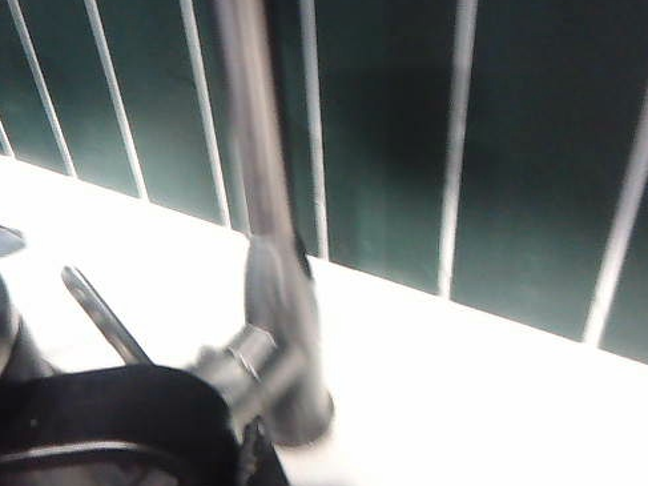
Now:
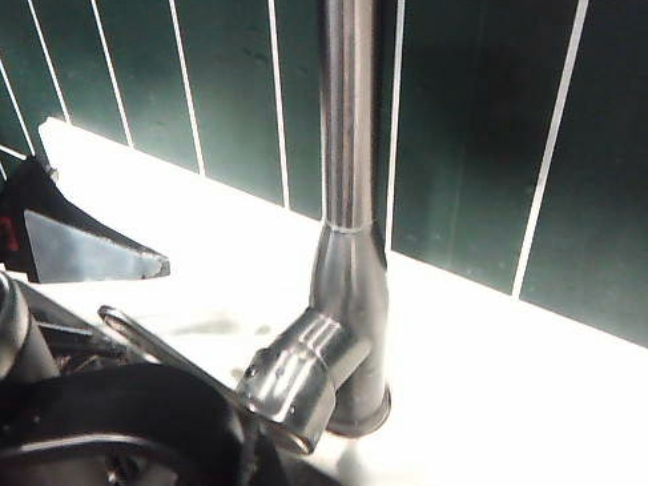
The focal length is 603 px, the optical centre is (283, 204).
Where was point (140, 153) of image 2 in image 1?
[83, 183]
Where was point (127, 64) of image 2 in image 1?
[63, 96]
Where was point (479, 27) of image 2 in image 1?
[383, 45]
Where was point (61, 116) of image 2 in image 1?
[2, 150]
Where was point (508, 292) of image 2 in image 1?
[437, 293]
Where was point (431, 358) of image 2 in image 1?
[375, 365]
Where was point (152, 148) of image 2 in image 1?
[93, 177]
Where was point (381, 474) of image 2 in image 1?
[328, 483]
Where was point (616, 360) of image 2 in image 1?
[541, 353]
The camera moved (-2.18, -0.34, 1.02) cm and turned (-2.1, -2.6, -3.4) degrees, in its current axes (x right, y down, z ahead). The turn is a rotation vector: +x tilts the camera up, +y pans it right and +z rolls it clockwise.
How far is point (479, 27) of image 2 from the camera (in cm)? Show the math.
In image 1: (383, 45)
Lens distortion: small
Without the rotation = (383, 45) rotated by (2.1, 2.6, 3.4) degrees = (423, 27)
Shift in x = 423 - 479 = -56 px
Pixels from centre = 423 - 283 = 140 px
Depth = (focal length * move right - pixels from centre * move ahead) / shift = (603 * (-2.18) - 140 * 1.02) / (-56) = (-1314.54 - 142.8) / (-56) = -1457.34 / (-56) = 26.0 cm
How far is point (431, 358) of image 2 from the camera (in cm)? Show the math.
In image 1: (375, 365)
Lens distortion: small
Without the rotation = (375, 365) rotated by (2.1, 2.6, 3.4) degrees = (393, 349)
Shift in x = 393 - 431 = -38 px
Pixels from centre = 393 - 283 = 110 px
Depth = (focal length * move right - pixels from centre * move ahead) / shift = (603 * (-2.18) - 110 * 1.02) / (-38) = (-1314.54 - 112.2) / (-38) = -1426.74 / (-38) = 37.5 cm
